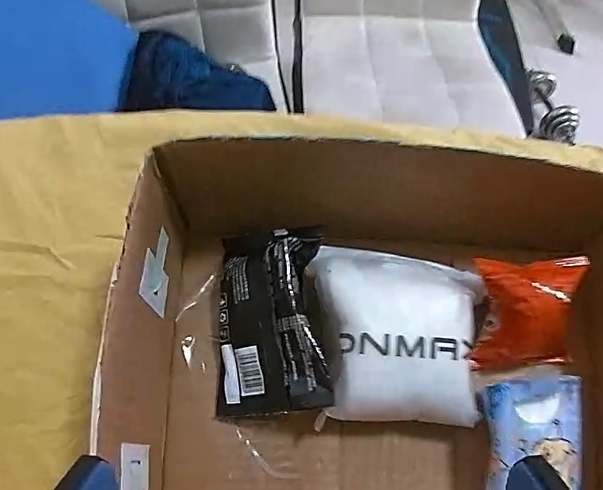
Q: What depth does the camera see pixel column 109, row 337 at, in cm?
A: 22.8
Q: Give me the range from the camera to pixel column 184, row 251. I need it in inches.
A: 14.1
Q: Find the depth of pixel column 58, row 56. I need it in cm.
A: 60.6
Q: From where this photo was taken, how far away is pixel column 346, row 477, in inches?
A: 11.6
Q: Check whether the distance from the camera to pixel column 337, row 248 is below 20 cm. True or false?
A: False.
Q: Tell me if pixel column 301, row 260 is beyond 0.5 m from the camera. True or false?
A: False.
